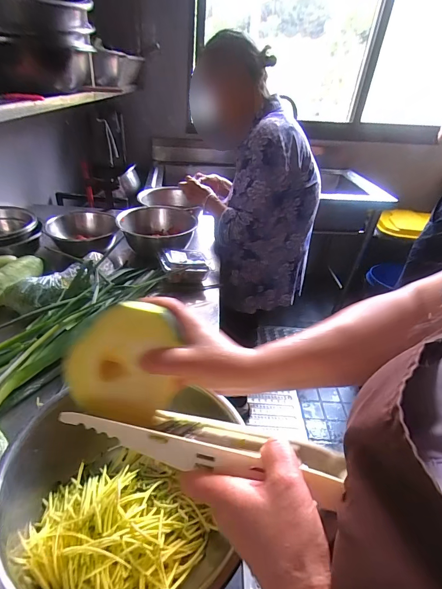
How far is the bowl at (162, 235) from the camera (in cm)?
99.2
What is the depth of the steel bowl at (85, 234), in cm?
97.7
